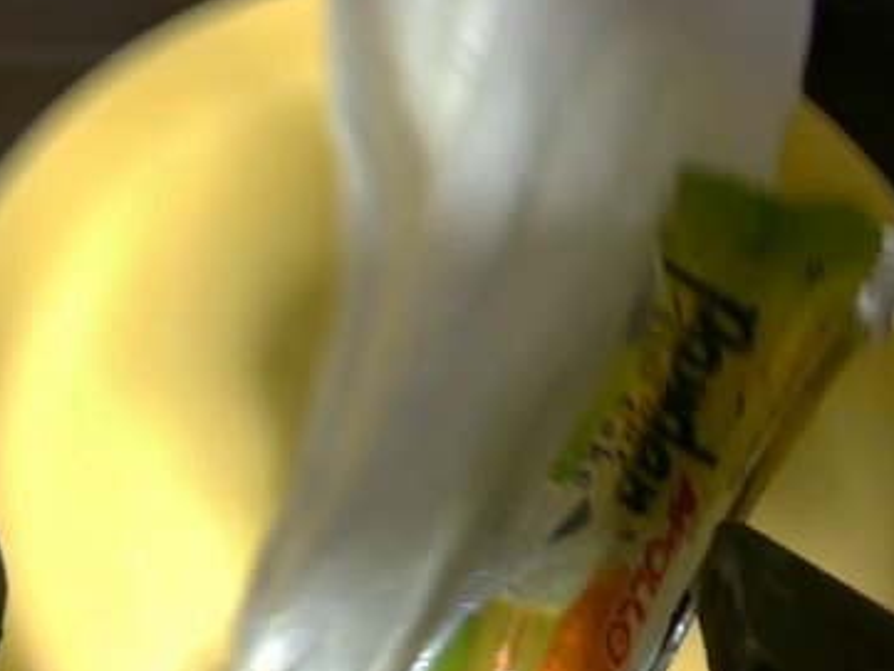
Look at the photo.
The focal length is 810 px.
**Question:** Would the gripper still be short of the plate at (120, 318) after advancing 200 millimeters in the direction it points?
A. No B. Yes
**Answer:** A

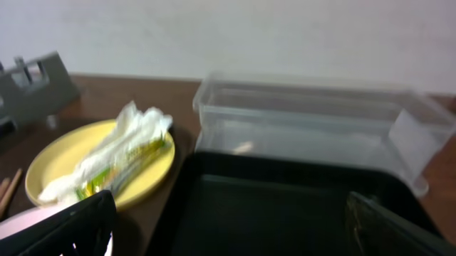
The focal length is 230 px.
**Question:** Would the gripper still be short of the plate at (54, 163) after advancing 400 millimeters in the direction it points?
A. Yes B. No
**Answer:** B

